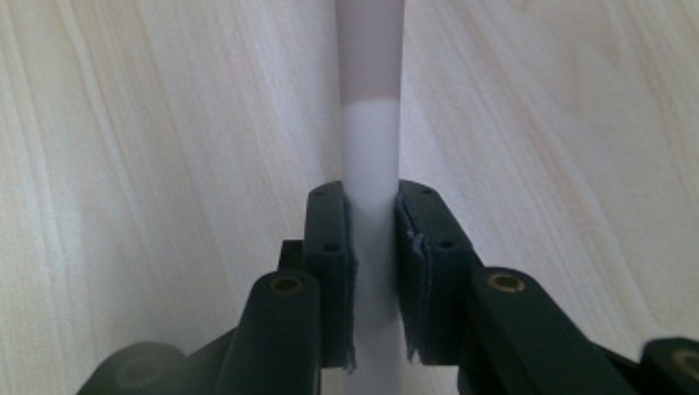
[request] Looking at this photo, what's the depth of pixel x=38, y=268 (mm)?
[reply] About 137 mm from the camera.
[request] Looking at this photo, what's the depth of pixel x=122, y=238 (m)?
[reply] Close to 0.139 m.
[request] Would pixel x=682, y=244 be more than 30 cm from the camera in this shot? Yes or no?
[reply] no
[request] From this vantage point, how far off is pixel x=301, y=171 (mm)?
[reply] It's about 144 mm away.
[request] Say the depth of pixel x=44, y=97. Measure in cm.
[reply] Looks like 14.6 cm.
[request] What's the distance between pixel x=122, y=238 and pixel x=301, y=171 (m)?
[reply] Close to 0.064 m.
